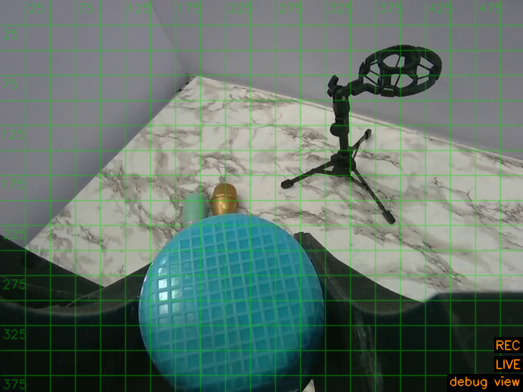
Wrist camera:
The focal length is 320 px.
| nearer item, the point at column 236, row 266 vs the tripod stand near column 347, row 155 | point at column 236, row 266 |
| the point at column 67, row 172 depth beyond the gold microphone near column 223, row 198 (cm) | 17.1 |
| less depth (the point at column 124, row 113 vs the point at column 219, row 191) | point at column 219, row 191 |
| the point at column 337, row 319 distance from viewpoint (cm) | 6.5 |
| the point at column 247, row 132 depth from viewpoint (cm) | 69.2 |
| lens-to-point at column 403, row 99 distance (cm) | 56.3 |
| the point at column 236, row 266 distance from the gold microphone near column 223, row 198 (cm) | 47.3 |
